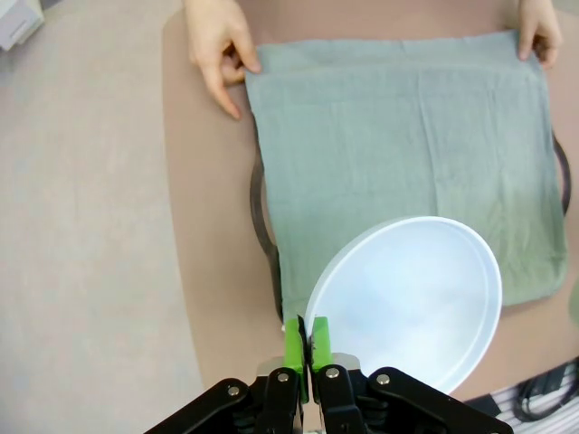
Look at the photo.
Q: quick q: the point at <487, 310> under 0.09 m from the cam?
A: no
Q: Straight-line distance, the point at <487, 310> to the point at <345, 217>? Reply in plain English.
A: The straight-line distance between the point at <487, 310> and the point at <345, 217> is 22.1 cm.
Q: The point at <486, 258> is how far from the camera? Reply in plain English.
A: Along the camera's viewing axis, the point at <486, 258> is 15.2 cm out.
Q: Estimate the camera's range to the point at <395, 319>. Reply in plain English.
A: The point at <395, 319> lies at roughly 16.7 cm from the camera.
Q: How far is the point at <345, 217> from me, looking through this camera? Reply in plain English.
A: From the lens, the point at <345, 217> is about 37.0 cm away.
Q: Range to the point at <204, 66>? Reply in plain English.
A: The point at <204, 66> sits 31.8 cm from the camera.
